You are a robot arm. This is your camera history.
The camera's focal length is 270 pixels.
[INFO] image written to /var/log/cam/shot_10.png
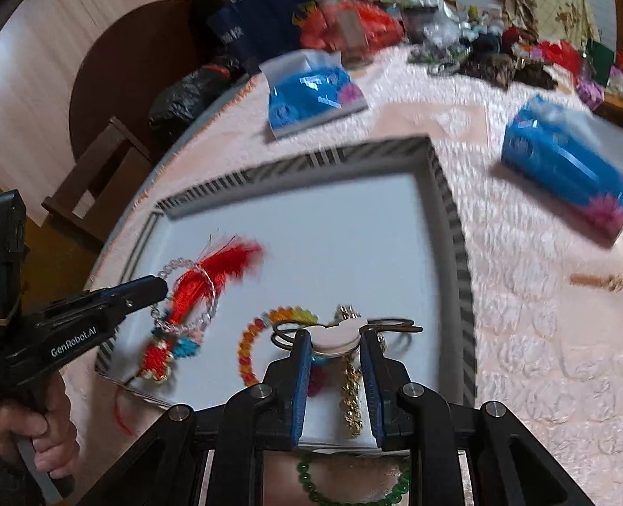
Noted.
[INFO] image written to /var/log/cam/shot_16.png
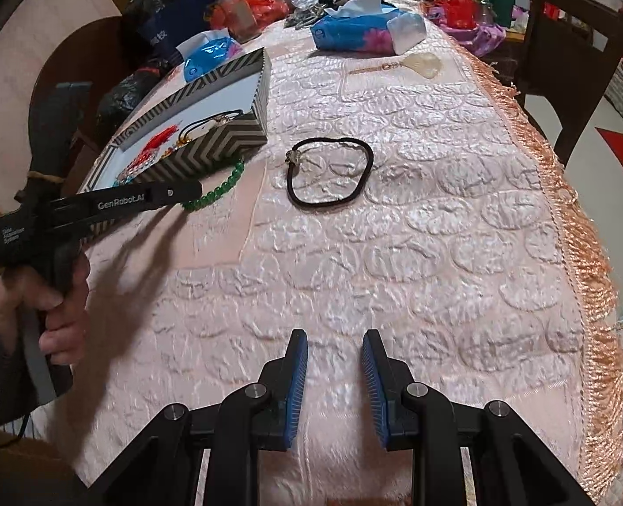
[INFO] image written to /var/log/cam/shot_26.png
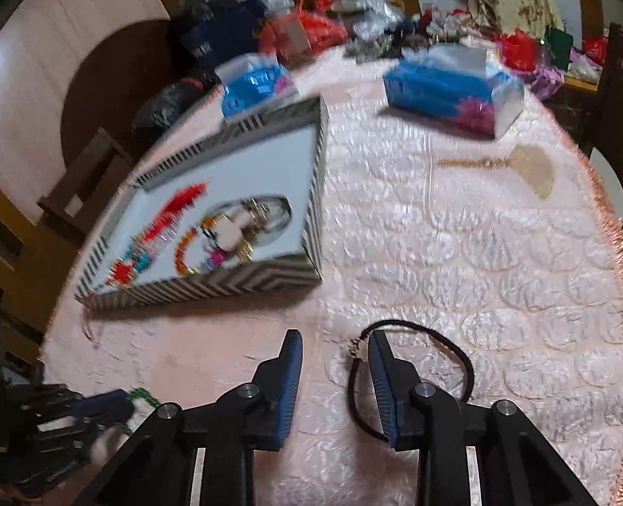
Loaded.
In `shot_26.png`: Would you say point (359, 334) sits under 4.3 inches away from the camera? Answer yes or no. No
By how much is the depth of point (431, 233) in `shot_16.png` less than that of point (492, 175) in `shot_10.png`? 2.2 inches
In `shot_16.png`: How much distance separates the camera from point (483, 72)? 7.9 inches
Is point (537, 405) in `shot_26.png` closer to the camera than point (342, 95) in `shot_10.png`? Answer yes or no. Yes
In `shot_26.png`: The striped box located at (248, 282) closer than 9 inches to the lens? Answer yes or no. Yes
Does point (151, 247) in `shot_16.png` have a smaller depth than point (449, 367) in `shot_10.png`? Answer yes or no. No
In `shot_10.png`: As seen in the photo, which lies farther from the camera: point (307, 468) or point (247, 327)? Point (247, 327)
